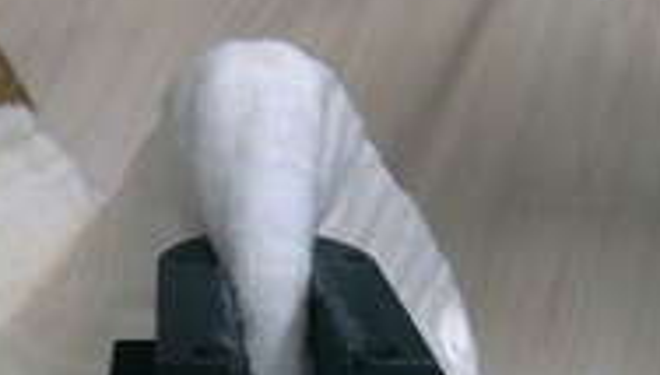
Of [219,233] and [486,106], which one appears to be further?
[486,106]

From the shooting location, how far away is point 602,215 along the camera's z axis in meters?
0.42

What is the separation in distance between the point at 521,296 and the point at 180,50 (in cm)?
22.5

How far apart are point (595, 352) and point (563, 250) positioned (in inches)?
2.14

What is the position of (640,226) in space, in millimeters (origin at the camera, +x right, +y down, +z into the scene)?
(154, 21, 417)

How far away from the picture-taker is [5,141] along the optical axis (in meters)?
0.16

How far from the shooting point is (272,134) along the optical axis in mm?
113

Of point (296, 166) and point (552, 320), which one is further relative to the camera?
point (552, 320)

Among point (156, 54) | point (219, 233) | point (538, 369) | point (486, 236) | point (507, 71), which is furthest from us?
point (507, 71)

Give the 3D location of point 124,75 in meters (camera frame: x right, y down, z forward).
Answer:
(-0.114, -0.063, 0.417)

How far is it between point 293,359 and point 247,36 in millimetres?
379

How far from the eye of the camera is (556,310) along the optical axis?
0.38 m

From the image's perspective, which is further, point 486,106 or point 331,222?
point 486,106

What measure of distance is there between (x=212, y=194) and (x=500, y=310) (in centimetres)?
28.5

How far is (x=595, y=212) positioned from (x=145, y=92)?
242 mm

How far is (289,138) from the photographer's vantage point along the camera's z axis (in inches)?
4.46

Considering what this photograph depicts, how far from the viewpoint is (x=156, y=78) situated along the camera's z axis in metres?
0.42

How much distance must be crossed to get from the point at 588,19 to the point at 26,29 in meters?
0.34

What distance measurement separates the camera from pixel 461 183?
0.41m

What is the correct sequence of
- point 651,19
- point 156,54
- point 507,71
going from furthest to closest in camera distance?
point 651,19
point 507,71
point 156,54

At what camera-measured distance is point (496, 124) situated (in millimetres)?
444

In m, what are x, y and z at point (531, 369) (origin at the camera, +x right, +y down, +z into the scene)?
(0.088, 0.082, 0.354)

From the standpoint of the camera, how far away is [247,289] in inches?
3.82
